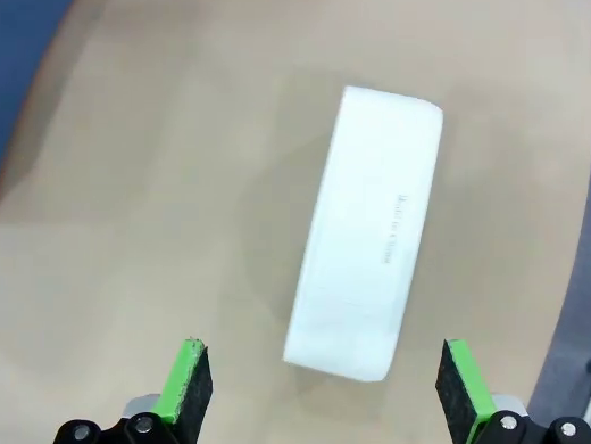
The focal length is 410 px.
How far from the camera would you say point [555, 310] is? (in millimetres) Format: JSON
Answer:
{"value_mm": 241}
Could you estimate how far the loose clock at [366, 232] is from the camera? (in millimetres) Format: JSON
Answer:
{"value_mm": 175}
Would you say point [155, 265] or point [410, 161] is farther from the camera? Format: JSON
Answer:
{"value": "point [155, 265]"}
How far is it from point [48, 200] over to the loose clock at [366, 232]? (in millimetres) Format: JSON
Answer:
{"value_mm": 227}
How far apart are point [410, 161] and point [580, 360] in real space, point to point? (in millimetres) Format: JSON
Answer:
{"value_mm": 1206}
